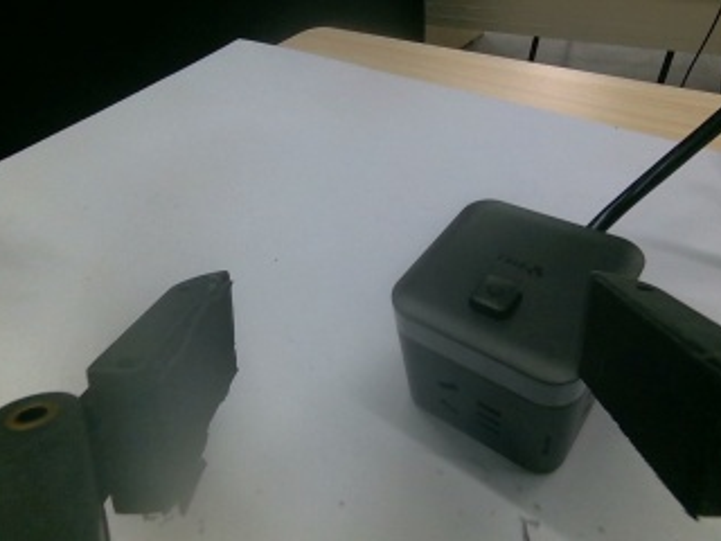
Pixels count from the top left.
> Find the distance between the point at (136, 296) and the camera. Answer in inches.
10.1
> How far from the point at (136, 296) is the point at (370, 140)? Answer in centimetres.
17.2
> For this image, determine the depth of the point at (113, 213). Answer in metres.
0.318
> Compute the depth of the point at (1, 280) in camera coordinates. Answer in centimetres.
28.7
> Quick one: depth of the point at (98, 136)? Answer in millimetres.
406
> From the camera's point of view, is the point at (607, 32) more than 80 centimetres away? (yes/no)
yes
